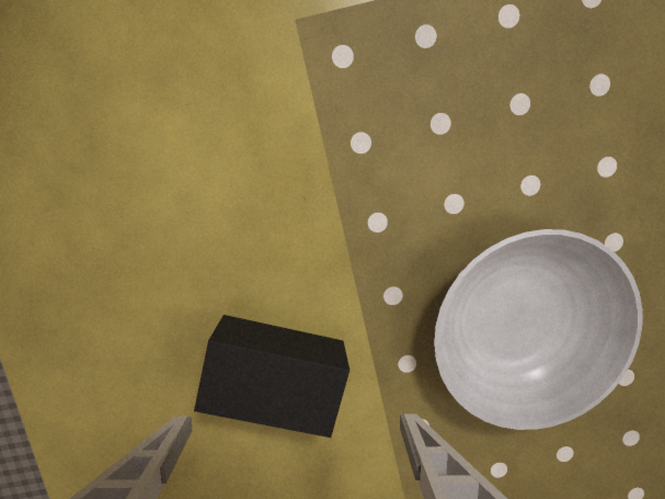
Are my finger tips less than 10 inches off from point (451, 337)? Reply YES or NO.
YES
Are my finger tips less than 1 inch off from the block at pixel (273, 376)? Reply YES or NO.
NO
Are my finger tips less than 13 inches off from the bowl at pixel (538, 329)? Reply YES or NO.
YES
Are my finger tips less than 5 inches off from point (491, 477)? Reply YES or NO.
NO
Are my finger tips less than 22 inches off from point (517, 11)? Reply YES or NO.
YES
